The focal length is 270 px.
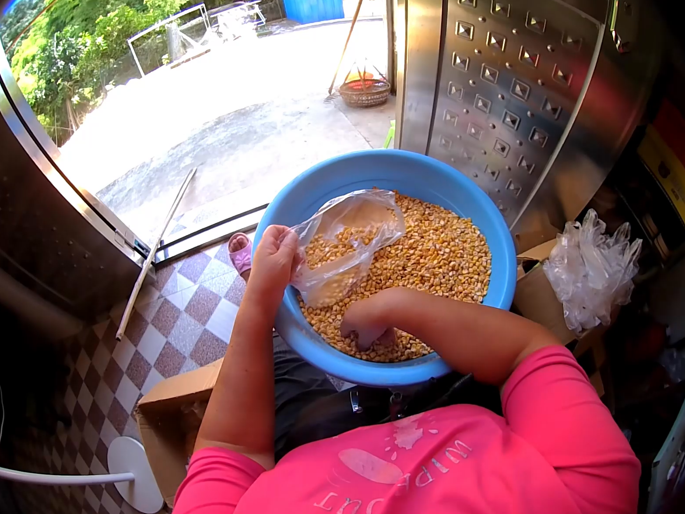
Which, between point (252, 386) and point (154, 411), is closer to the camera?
point (252, 386)

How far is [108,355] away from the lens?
31.48 inches

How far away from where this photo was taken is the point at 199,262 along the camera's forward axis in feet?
3.433

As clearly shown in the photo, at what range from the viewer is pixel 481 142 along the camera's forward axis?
662mm

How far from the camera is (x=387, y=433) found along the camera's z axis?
23.2 centimetres

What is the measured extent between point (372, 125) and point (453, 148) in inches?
45.66

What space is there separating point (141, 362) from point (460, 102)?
57.31 inches

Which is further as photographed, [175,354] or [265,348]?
[175,354]

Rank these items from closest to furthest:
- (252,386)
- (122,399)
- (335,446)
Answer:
(335,446) → (252,386) → (122,399)

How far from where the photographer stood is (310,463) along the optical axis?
20.5 centimetres

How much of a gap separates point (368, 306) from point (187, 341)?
2.732ft

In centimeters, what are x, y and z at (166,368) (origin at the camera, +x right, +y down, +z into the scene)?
(-67.2, 42.5, 80.4)

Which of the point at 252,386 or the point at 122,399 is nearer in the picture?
the point at 252,386

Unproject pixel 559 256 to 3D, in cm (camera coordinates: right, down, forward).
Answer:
(46.6, -0.4, 43.7)

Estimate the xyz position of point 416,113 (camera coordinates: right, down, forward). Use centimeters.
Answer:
(24.6, -47.0, 76.7)

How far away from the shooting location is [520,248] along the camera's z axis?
607mm

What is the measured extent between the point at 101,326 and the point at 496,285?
1.520 meters

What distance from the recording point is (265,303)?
1.100 ft

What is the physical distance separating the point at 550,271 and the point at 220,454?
61.9 cm

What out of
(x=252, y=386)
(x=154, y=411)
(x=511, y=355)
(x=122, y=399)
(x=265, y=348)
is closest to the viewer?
(x=511, y=355)

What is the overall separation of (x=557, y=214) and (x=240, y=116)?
2.456m

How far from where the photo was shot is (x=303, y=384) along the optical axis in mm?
533

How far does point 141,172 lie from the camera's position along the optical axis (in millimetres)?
1889
